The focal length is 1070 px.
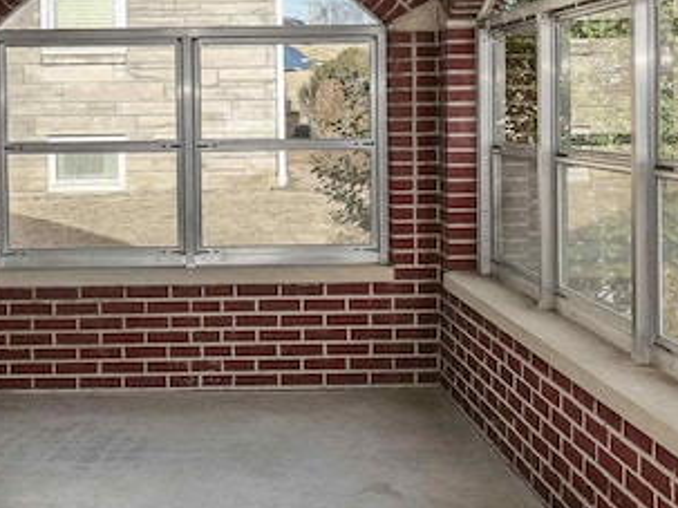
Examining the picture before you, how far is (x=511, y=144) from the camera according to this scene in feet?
17.5

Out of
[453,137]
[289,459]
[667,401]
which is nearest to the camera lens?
[667,401]

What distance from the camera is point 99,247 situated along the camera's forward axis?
5.90m

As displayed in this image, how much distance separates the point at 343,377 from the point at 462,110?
1585 millimetres

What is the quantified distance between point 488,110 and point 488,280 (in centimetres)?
87

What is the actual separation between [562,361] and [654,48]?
1151 mm

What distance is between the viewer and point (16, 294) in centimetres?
575

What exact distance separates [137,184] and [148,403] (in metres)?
1.20

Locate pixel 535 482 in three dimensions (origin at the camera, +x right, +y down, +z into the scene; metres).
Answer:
(0.77, 0.90, 4.51)

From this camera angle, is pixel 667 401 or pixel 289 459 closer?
pixel 667 401

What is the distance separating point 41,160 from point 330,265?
1699 mm

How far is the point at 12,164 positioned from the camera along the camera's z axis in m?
5.79

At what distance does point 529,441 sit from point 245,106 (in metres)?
2.42

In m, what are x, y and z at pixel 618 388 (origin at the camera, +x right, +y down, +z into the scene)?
(0.87, 0.41, 3.57)

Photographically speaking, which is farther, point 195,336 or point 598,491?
point 195,336

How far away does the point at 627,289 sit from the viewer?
4.01 meters

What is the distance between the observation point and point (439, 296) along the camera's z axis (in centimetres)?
604

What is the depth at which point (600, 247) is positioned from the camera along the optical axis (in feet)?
13.8

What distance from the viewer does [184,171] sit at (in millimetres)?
5891

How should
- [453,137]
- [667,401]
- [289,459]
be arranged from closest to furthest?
[667,401] → [289,459] → [453,137]

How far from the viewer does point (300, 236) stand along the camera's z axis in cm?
603

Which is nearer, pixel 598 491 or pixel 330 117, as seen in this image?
pixel 598 491

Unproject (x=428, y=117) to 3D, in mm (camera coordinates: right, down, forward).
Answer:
(486, -752, 5961)
